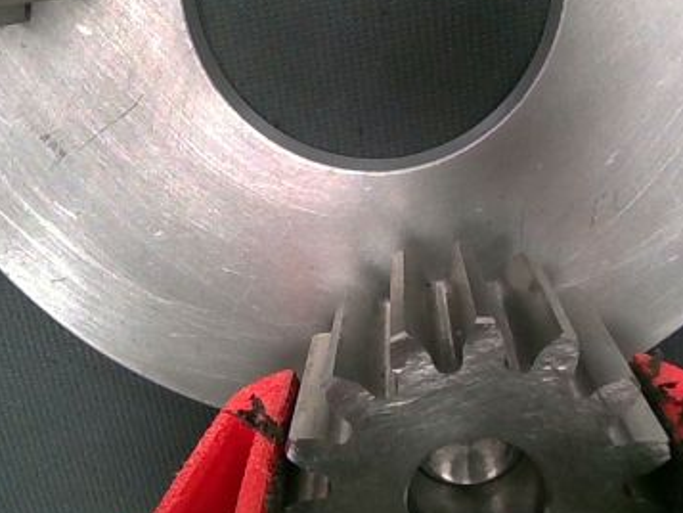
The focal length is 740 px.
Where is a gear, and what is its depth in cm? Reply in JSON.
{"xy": [473, 469], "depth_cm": 8.6}
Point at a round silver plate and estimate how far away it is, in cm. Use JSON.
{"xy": [192, 244], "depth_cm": 10.7}
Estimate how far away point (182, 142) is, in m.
0.102
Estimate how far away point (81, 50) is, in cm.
9.8
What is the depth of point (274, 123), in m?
0.107
